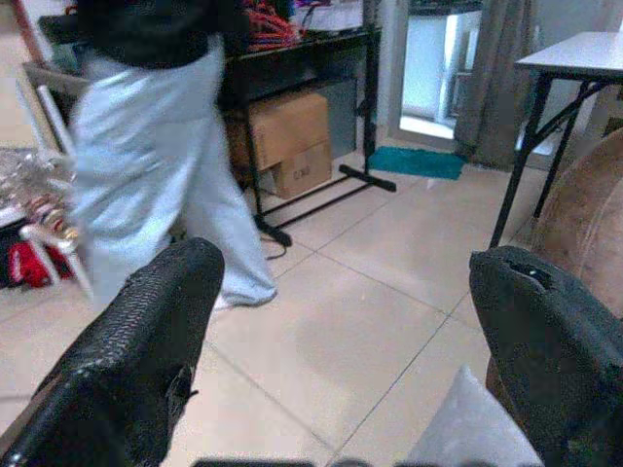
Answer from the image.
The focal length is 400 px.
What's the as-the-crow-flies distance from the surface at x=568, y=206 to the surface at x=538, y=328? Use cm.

65

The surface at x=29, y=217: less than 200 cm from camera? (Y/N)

Y

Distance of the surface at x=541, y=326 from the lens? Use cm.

7

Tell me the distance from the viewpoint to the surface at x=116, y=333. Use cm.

6

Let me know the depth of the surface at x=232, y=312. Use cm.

125

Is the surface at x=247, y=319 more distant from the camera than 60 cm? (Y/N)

Y

